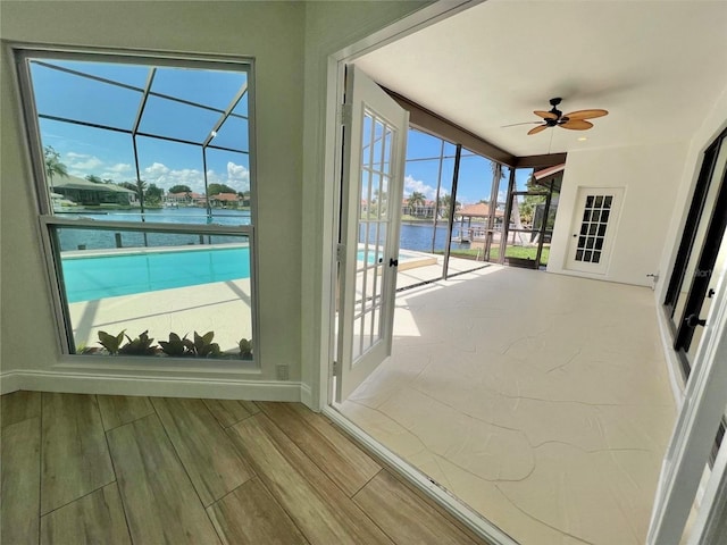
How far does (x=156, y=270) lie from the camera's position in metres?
2.05

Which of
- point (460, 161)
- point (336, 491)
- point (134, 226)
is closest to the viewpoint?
point (336, 491)

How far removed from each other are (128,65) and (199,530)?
2.37 meters

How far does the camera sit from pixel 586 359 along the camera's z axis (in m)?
2.74

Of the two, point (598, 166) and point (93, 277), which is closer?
point (93, 277)

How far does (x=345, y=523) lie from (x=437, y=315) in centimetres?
283

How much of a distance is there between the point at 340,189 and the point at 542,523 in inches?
73.4

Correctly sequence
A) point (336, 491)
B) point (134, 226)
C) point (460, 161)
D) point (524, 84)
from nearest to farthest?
point (336, 491), point (134, 226), point (524, 84), point (460, 161)

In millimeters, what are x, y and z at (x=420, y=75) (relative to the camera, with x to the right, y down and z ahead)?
(623, -2139, 3172)

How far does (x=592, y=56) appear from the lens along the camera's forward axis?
8.63 ft

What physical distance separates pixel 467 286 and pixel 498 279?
1.07 m

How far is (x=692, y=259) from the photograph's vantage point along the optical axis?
11.9ft

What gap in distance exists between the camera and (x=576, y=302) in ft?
14.9

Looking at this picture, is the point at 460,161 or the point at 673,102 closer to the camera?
the point at 673,102

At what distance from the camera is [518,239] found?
24.8 feet

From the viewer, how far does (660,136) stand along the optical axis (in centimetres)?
503

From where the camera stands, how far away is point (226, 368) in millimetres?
1950

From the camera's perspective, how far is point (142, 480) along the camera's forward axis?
1.36 meters

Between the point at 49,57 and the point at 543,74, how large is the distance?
12.9 feet

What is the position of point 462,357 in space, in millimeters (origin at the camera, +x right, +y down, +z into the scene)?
(922, 785, 2711)

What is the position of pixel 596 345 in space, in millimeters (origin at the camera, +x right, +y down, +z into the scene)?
(2423, 761, 3033)

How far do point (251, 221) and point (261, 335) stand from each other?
2.37 feet
